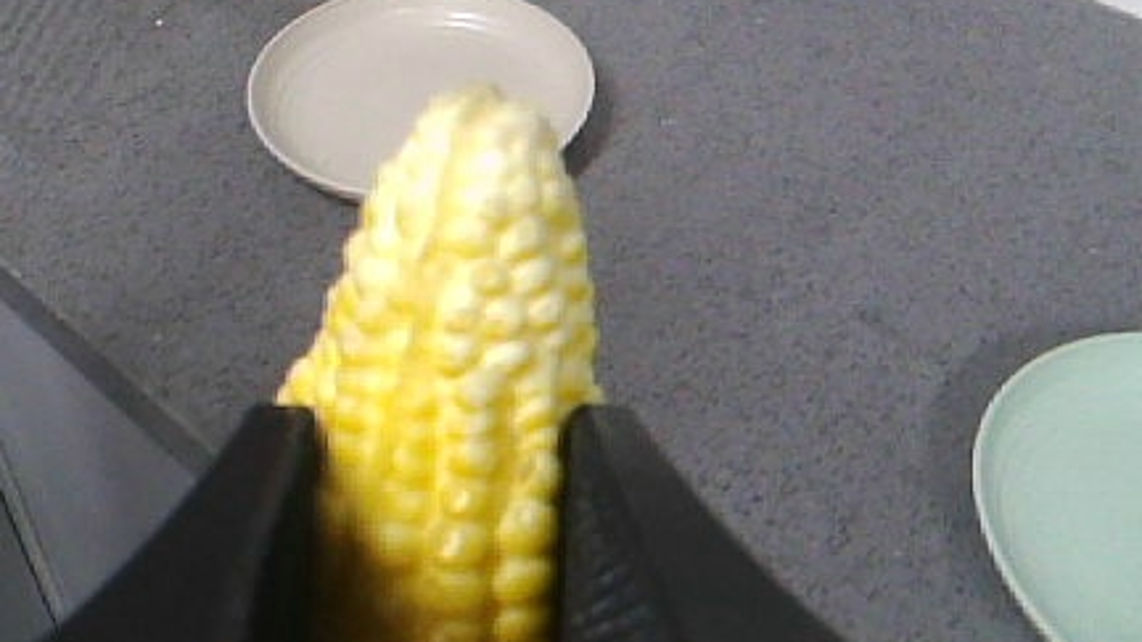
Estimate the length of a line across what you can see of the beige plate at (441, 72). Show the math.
Physical size ~ 20.3 cm
Edges: (253, 121), (578, 37)
Size in pixels = sqrt((578 - 253)**2 + (121 - 37)**2) = 336 px
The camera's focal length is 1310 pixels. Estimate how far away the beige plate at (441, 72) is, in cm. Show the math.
Depth = focal length * physical size / size in pixels = 1310 * 20.3 / 336 = 79.1 cm
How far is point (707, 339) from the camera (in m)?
0.631
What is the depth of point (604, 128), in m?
0.756
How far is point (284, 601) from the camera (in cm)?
9.6
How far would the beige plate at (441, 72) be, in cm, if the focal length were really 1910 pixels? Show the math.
Depth = focal length * physical size / size in pixels = 1910 * 20.3 / 336 = 115.4 cm
